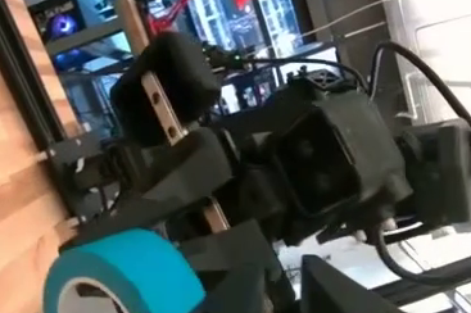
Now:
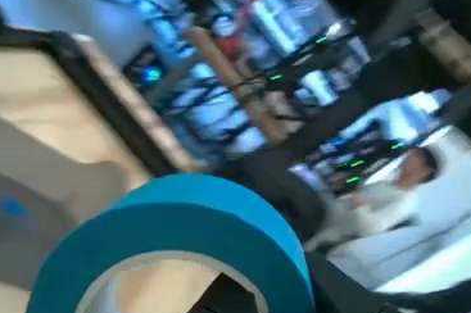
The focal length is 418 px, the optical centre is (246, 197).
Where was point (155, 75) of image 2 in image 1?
[67, 26]
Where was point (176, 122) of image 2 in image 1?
[76, 83]
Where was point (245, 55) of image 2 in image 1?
hidden
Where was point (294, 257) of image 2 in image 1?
moved
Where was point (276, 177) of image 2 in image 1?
hidden
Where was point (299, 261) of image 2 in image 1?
moved
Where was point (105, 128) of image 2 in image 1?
out of view
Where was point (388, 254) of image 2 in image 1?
hidden
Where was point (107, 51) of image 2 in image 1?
out of view
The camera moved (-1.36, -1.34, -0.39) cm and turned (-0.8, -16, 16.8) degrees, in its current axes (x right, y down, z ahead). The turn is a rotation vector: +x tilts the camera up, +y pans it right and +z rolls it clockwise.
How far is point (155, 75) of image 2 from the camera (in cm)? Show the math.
Same point in image 1: (67, 26)
Lens distortion: small
Corrected for the turn = (67, 26) rotated by (0.8, 16, -16.8) degrees = (153, 73)
Shift in x = 153 - 155 = -2 px, too small to triangulate
Depth by eye ~ 244.4 cm
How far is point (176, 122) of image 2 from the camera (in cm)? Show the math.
Same point in image 1: (76, 83)
Lens distortion: small
Corrected for the turn = (76, 83) rotated by (0.8, 16, -16.8) degrees = (175, 120)
Shift in y = 120 - 122 = -2 px, too small to triangulate
Depth by eye ~ 301.0 cm
